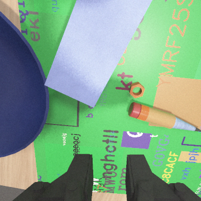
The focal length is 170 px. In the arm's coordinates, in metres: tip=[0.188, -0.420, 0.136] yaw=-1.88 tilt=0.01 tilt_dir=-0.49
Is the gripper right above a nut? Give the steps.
Nut: at (138, 93)
Spot straight below the gripper: (110, 94)
Offset right in the picture: about 0.035 m
Offset up in the picture: about 0.003 m
Picture right, in the arm's axes = (cos(yaw), sin(yaw)) = (cos(-1.88), sin(-1.88)) = (-0.304, -0.953)
Picture up, in the arm's axes = (-sin(yaw), cos(yaw)) = (0.953, -0.304)
Move = offset right * picture right + offset up * picture up = 0.035 * (-0.304, -0.953) + 0.003 * (0.953, -0.304) = (-0.008, -0.034) m
New position = tip + move = (0.188, -0.420) + (-0.008, -0.034) = (0.180, -0.454) m
Distance to move = sqrt((-0.008)^2 + (-0.034)^2) = 0.035 m
Lined up (within 0.02 m)? 0.035 >= 0.02, so no
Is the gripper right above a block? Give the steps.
Block: at (93, 46)
Spot straight below the gripper: (110, 94)
Offset right in the picture: about -0.013 m
Offset up in the picture: about 0.062 m
Picture right, in the arm's axes = (cos(yaw), sin(yaw)) = (cos(-1.88), sin(-1.88)) = (-0.304, -0.953)
Picture up, in the arm's axes = (-sin(yaw), cos(yaw)) = (0.953, -0.304)
Move = offset right * picture right + offset up * picture up = -0.013 * (-0.304, -0.953) + 0.062 * (0.953, -0.304) = (0.063, -0.006) m
New position = tip + move = (0.188, -0.420) + (0.063, -0.006) = (0.251, -0.426) m
Distance to move = sqrt(0.063^2 + (-0.006)^2) = 0.063 m
Lined up (within 0.02 m)? 0.063 >= 0.02, so no
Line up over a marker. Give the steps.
Marker: at (158, 117)
Spot straight below the gripper: (110, 94)
Offset right in the picture: about 0.059 m
Offset up in the picture: about -0.022 m
Picture right, in the arm's axes = (cos(yaw), sin(yaw)) = (cos(-1.88), sin(-1.88)) = (-0.304, -0.953)
Picture up, in the arm's axes = (-sin(yaw), cos(yaw)) = (0.953, -0.304)
Move = offset right * picture right + offset up * picture up = 0.059 * (-0.304, -0.953) + (-0.022) * (0.953, -0.304) = (-0.039, -0.050) m
New position = tip + move = (0.188, -0.420) + (-0.039, -0.050) = (0.149, -0.470) m
Distance to move = sqrt((-0.039)^2 + (-0.050)^2) = 0.063 m
Lined up to begin with (within 0.02 m)? 0.063 >= 0.02, so no
